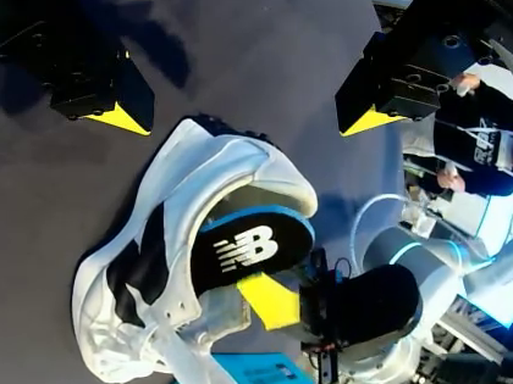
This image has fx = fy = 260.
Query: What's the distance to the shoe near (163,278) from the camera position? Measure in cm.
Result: The shoe near (163,278) sits about 15.2 centimetres away.
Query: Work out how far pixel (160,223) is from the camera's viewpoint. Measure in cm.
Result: It's about 16.8 centimetres away.
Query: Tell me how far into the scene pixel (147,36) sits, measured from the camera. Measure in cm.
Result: Maybe 16.1 centimetres.
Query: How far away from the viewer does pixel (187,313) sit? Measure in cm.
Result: It's roughly 14.0 centimetres from the lens.
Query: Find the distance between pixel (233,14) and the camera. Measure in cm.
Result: Approximately 19.9 centimetres.
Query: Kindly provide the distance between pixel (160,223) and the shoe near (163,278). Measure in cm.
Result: Best guess: 3.8 centimetres.
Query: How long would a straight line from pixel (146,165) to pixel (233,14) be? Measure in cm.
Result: Roughly 16.2 centimetres.
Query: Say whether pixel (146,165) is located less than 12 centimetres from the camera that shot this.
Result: no
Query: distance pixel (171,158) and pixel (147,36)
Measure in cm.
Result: Around 10.4 centimetres, point to point.
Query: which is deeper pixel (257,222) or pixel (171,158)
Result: Pixel (171,158) sits farther back.
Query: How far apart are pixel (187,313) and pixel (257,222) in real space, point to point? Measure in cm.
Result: About 7.1 centimetres apart.
